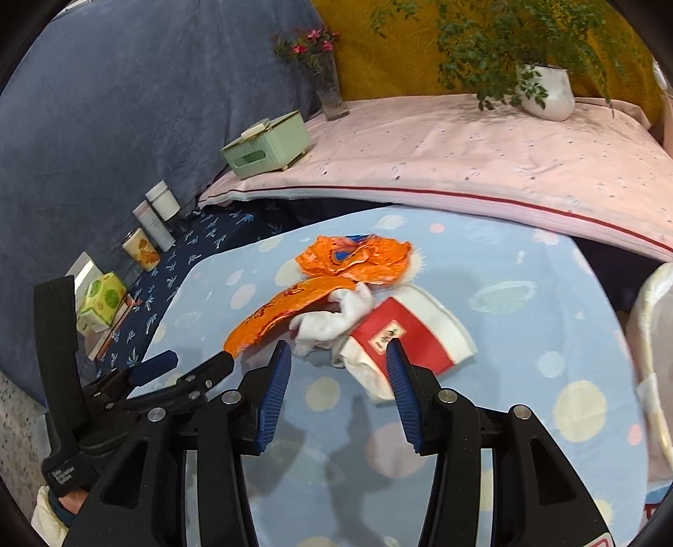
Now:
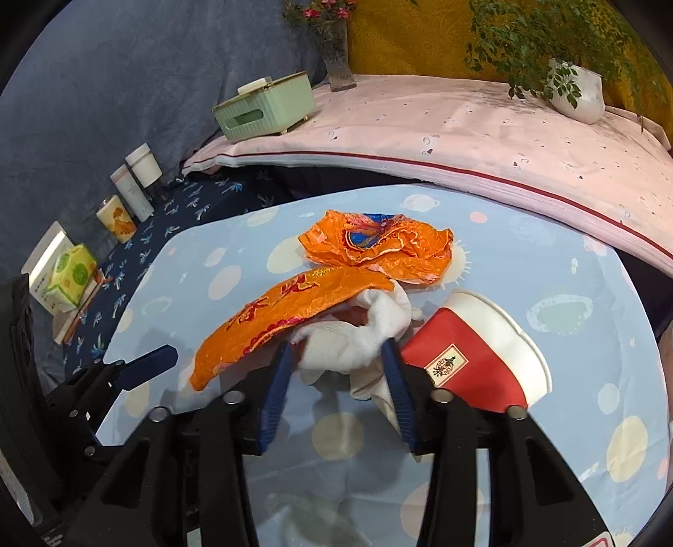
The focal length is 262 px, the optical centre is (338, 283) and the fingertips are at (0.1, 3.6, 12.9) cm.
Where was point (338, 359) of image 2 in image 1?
[321, 332]
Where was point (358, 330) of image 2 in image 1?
[333, 315]
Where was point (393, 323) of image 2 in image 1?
[356, 310]
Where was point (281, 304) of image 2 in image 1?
[281, 303]
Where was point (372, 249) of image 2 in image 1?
[345, 262]
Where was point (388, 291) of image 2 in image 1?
[352, 290]
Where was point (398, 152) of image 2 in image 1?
[373, 181]
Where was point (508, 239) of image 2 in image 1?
[460, 243]
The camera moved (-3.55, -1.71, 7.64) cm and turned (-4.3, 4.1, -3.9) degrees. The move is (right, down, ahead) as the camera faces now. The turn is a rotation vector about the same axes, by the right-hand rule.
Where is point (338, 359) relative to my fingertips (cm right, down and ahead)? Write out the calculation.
In image 1: (321, 332)
Lens distortion: small
With the camera's turn undone = (321, 332) rotated by (4.3, -4.1, 3.9) degrees = (300, 310)
Disparity in y = 310 - 359 = -49 px
Pixels from centre = 310 - 283 = 27 px
Depth = (focal length × move down - pixels from centre × move ahead) / disparity = (262 × (-1.71) - 27 × 7.64) / (-49) = (-448.02 - 206.28) / (-49) = -654.3 / (-49) = 13.4 cm
Right of the camera = (x - centre x) × depth / focal length = (338 - 338) × 13.4 / 262 = 0.0 cm
Down from the camera = (y - centre y) × depth / focal length = (359 - 283) × 13.4 / 262 = 3.9 cm
Offset = (right, down, depth) - fingertips = (0.0, 3.9, 13.4) - (0.1, 3.6, 12.9) = (-0.1, 0.3, 0.5) cm
Between the fingers? yes
